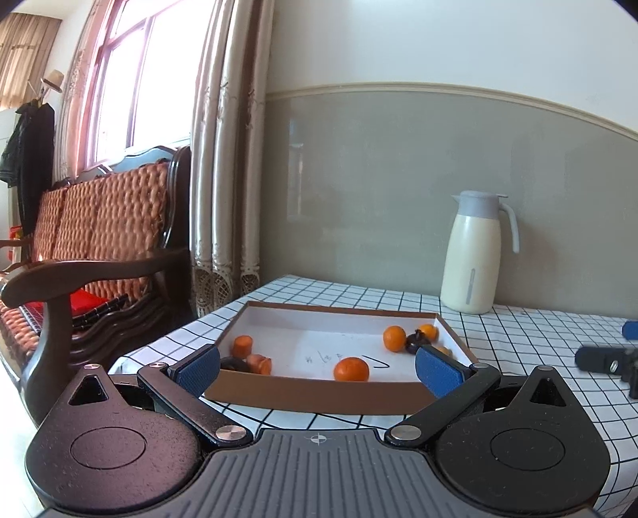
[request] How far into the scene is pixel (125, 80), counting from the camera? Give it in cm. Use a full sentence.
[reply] The image puts pixel (125, 80) at a depth of 117.8 centimeters.
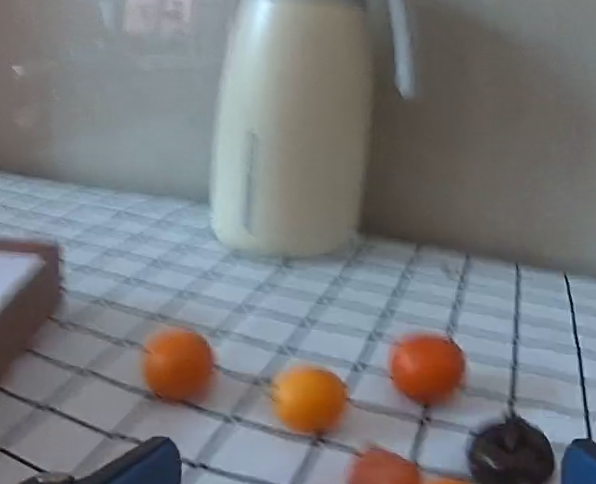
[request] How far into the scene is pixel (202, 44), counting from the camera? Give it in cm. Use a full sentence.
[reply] The image puts pixel (202, 44) at a depth of 62.5 centimeters.
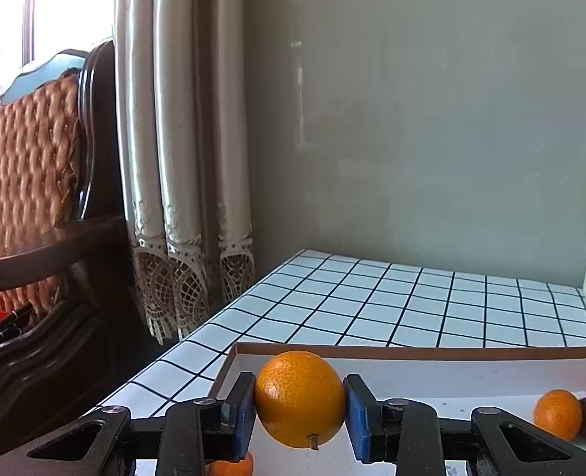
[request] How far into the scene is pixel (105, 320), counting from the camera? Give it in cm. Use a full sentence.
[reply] The image puts pixel (105, 320) at a depth of 68.7 centimeters.
